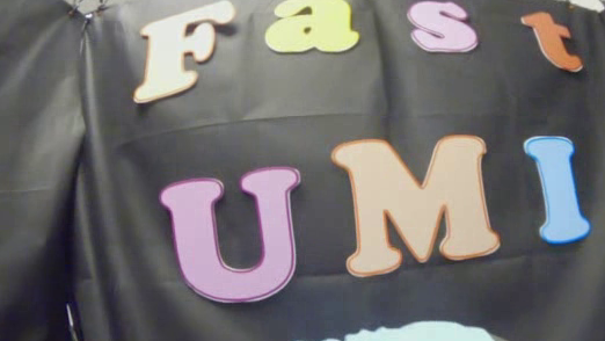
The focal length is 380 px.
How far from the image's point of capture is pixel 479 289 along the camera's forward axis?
685mm

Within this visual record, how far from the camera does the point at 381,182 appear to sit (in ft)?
2.46

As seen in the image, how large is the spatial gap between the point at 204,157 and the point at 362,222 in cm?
37.0

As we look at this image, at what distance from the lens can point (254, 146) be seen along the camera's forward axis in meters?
0.80

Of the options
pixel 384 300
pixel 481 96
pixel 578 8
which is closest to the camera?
pixel 384 300

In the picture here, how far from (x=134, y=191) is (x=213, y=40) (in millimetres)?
459

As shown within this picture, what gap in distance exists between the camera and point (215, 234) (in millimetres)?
766

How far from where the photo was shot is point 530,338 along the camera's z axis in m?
0.64

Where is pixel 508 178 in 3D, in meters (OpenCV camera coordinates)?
(0.443, 0.005, 0.746)

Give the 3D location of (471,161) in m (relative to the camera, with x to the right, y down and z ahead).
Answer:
(0.352, -0.036, 0.754)

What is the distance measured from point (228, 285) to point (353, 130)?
0.45 m

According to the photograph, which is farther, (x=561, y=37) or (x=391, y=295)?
(x=561, y=37)

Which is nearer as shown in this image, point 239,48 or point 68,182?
point 68,182

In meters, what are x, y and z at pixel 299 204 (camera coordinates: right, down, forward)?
(-0.006, 0.074, 0.756)

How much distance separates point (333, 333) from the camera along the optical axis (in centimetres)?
69.6

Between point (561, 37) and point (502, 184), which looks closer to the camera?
point (502, 184)

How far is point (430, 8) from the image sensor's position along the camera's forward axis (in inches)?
35.73

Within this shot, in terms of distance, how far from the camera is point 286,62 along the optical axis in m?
0.86

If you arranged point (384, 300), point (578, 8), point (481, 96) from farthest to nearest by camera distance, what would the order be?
point (578, 8)
point (481, 96)
point (384, 300)

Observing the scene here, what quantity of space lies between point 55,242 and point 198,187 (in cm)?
35.8

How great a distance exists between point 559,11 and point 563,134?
546 mm

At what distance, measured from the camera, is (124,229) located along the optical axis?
0.80m

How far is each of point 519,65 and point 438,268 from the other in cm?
63.6
